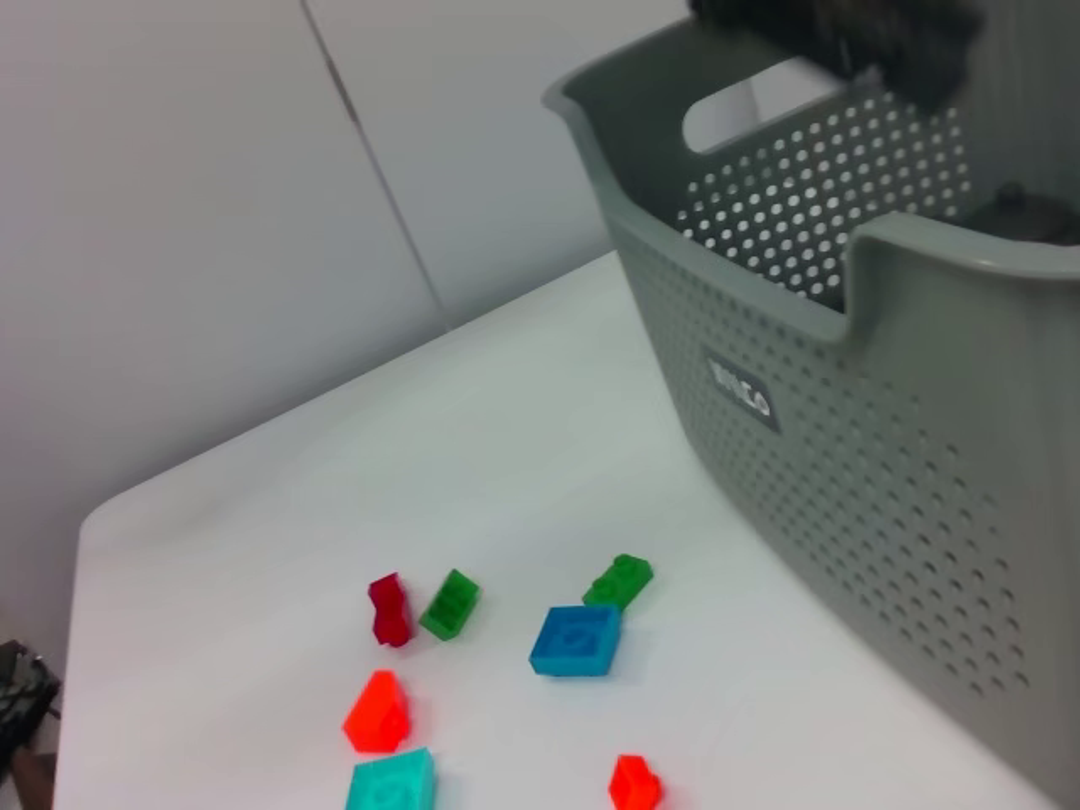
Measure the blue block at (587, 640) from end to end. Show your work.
Physical span ≈ 3.4 cm
Endpoints: (537, 640), (618, 640)
Apparent span = 618 - 537 = 81 px
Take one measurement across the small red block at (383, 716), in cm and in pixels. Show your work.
Physical span ≈ 2.5 cm
Endpoints: (358, 701), (409, 732)
Apparent span = √((409 - 358)² + (732 - 701)²) = 60 px
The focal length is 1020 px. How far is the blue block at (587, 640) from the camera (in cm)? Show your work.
Depth = focal length × physical span / apparent span = 1020 × 3.4 / 81 = 42.8 cm
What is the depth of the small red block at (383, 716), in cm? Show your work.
Depth = focal length × physical span / apparent span = 1020 × 2.5 / 60 = 42.5 cm
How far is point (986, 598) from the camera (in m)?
0.272
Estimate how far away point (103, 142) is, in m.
0.691
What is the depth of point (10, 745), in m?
0.895
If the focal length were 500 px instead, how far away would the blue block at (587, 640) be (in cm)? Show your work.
Depth = focal length × physical span / apparent span = 500 × 3.4 / 81 = 21.0 cm
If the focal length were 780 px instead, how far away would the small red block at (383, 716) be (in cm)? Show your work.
Depth = focal length × physical span / apparent span = 780 × 2.5 / 60 = 32.5 cm
